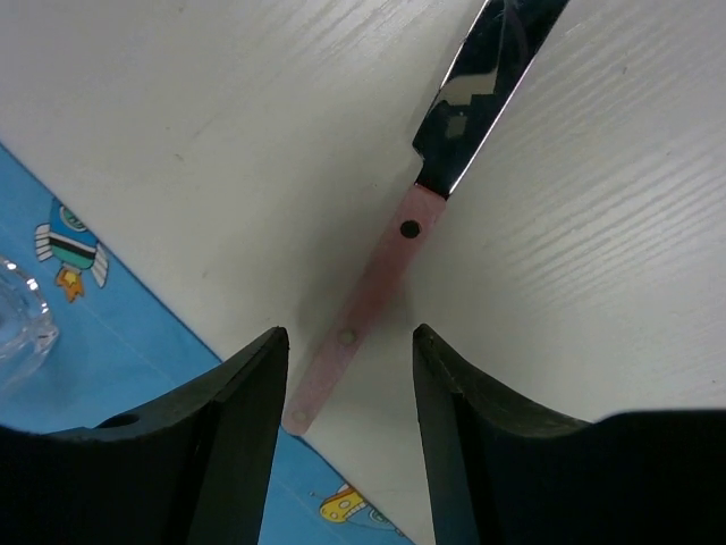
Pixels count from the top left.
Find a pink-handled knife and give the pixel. (390, 256)
